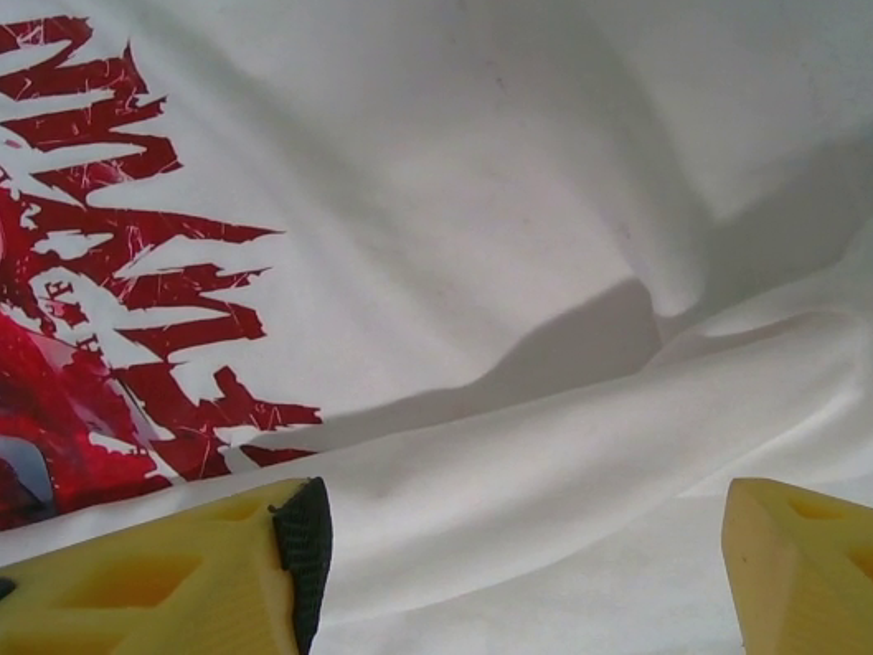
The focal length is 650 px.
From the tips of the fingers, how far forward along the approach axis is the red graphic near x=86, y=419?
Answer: Around 92mm
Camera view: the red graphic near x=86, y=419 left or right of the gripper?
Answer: Left
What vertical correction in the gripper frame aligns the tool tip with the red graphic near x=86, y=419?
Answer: Down: 59mm
